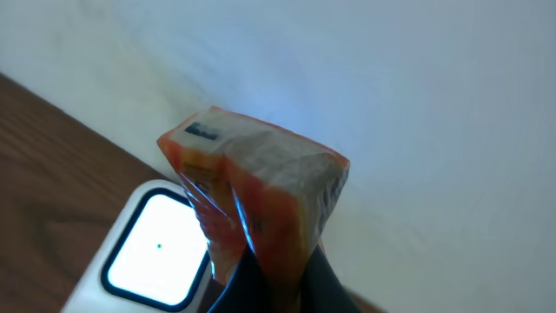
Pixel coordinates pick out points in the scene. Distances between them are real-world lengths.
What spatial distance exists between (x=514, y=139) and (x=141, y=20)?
0.968 feet

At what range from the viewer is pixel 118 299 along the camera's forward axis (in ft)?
0.65

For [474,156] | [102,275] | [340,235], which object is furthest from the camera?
[340,235]

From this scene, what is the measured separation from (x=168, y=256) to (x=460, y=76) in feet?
0.82

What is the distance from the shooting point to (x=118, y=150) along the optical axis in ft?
1.05

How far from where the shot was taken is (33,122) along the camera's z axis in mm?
286

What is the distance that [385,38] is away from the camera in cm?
18.3

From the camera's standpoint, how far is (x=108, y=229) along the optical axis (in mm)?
274

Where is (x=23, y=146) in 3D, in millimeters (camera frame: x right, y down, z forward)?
(-244, -8, 270)

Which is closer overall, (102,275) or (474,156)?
(102,275)

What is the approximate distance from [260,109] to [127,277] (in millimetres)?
164

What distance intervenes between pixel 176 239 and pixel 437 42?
236 mm

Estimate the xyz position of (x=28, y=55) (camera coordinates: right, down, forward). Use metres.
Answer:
(-0.236, -0.095, 0.267)

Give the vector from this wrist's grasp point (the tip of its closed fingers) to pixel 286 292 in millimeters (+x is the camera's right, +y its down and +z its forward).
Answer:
(3, 1, -21)

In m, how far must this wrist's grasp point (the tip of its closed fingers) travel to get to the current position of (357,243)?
0.27

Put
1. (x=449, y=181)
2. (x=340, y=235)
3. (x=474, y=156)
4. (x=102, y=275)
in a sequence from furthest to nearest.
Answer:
(x=340, y=235), (x=449, y=181), (x=474, y=156), (x=102, y=275)

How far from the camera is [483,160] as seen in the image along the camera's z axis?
0.734ft

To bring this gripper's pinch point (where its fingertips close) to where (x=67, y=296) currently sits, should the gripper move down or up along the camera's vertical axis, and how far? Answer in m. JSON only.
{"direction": "down", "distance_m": 0.082}

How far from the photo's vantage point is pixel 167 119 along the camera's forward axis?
27.5 cm

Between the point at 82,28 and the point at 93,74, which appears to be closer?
the point at 82,28

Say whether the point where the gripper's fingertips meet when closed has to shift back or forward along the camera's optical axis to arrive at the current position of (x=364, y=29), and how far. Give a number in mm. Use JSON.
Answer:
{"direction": "forward", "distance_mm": 87}

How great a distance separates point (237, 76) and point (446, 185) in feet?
0.67

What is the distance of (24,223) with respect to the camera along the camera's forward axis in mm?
241

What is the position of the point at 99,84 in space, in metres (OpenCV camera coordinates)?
(-0.169, -0.067, 0.268)

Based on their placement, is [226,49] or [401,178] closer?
[226,49]

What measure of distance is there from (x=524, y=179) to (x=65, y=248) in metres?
0.39

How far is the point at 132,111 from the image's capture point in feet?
0.92
